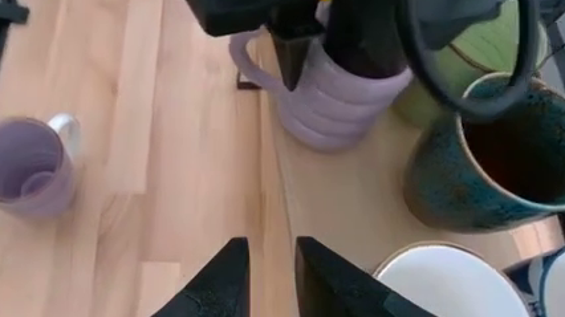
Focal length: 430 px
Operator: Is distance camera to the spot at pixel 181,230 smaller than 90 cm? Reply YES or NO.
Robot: YES
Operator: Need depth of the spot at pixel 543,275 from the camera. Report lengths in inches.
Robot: around 10 in
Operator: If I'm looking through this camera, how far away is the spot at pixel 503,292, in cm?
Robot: around 24 cm
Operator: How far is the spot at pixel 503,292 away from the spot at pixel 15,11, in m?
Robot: around 0.62 m
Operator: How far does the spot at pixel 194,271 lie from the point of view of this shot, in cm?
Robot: around 46 cm
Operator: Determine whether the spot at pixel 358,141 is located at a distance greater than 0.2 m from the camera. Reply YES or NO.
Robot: YES
